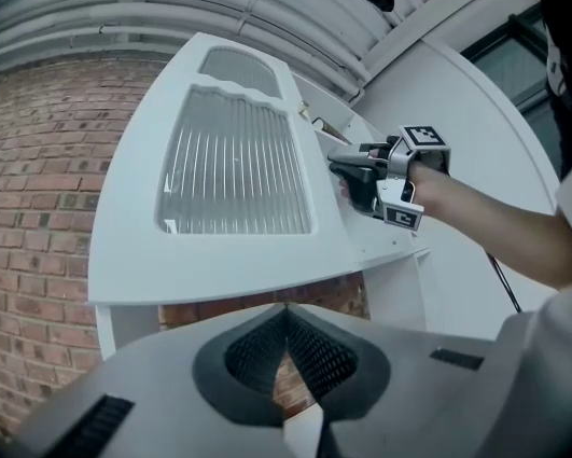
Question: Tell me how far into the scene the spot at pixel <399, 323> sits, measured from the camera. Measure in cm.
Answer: 48.0 centimetres

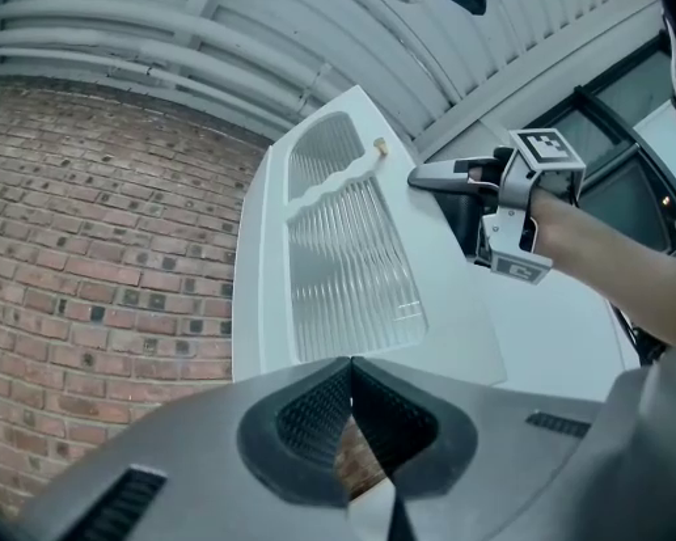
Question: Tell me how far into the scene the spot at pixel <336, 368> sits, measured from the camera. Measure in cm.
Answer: 9.6 centimetres

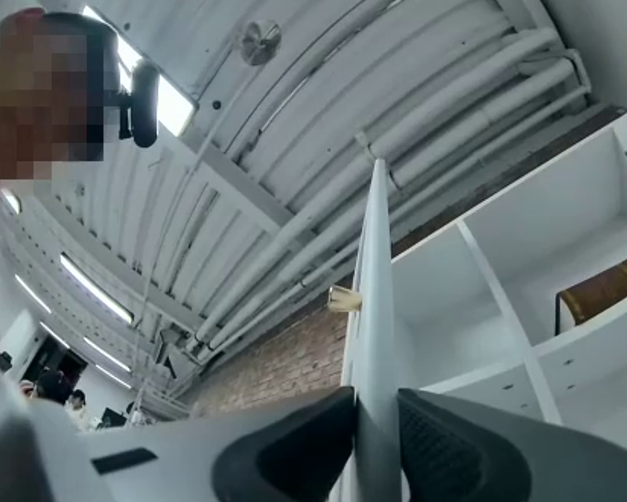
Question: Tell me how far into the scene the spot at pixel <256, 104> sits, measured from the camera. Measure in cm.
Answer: 133.1 centimetres

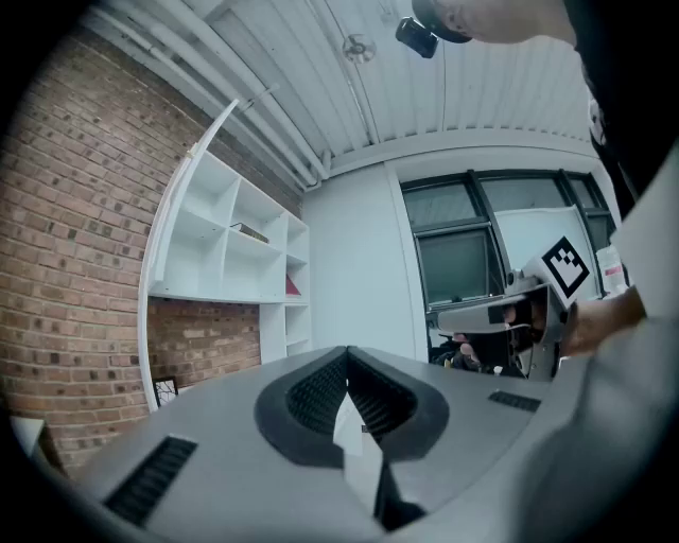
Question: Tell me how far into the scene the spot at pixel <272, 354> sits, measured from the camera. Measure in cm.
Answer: 90.6 centimetres

